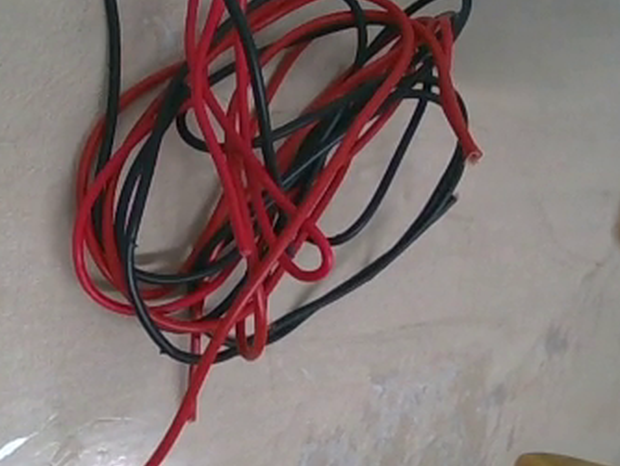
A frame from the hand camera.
| depth to the point at <418, 450> | 319mm |
| range the point at <370, 303> to the point at <526, 411> | 135mm |
| the point at <370, 303> range from camera | 294mm |
| the point at <526, 411> depth beyond the point at <88, 64> | 173mm |
| farther one between the point at <244, 158> and the point at <231, 398> | The point at <231, 398> |
